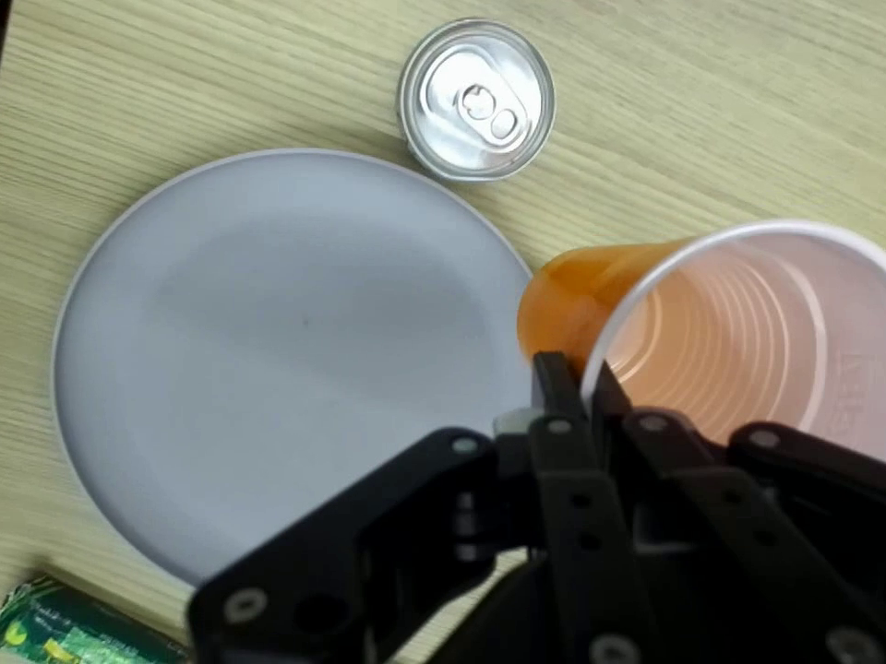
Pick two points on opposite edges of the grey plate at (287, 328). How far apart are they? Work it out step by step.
Actual span ≈ 24.8 cm
Edges: (63, 444), (488, 222)
Apparent span = sqrt((488 - 63)^2 + (444 - 222)^2) = 479 px
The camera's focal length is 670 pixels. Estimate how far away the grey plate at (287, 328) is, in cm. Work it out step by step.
Distance from the camera = focal length * actual span / apparent span = 670 * 24.8 / 479 = 34.7 cm
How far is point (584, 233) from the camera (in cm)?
35.5
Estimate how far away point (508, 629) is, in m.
0.080
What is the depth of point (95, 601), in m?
0.393
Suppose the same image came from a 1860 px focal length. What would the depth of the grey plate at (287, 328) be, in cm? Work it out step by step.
Distance from the camera = focal length * actual span / apparent span = 1860 * 24.8 / 479 = 96.3 cm
